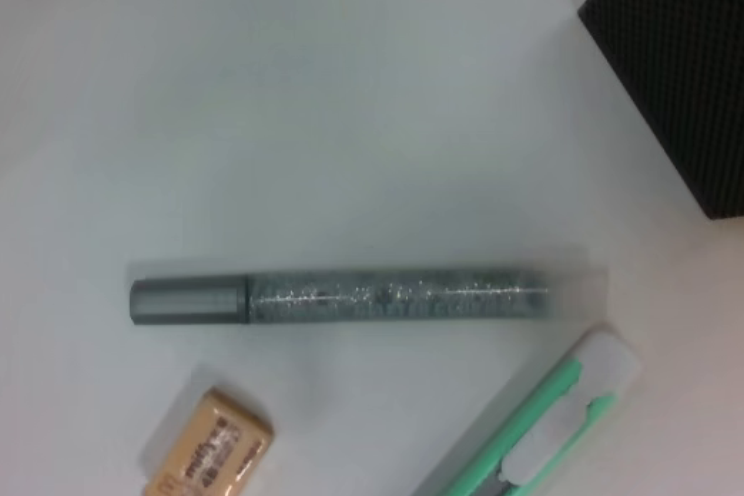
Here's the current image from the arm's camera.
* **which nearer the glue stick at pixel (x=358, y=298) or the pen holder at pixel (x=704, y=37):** pen holder
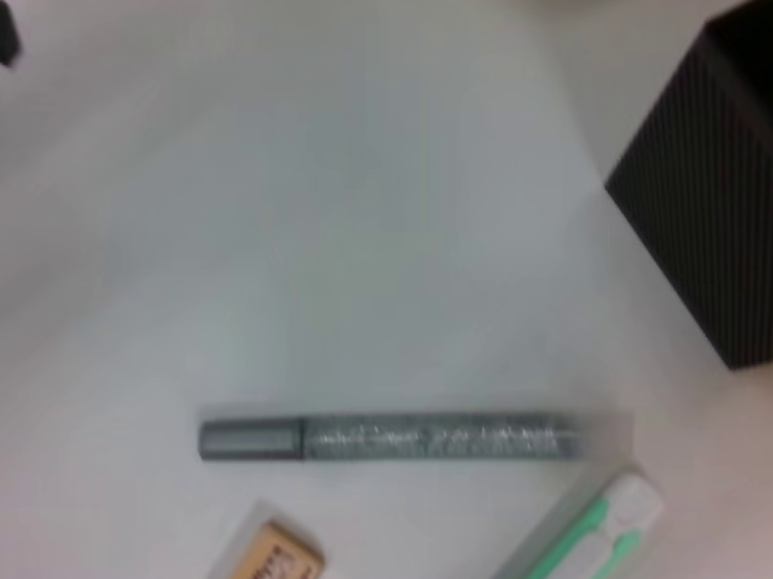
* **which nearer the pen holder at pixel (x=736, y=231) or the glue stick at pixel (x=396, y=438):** pen holder
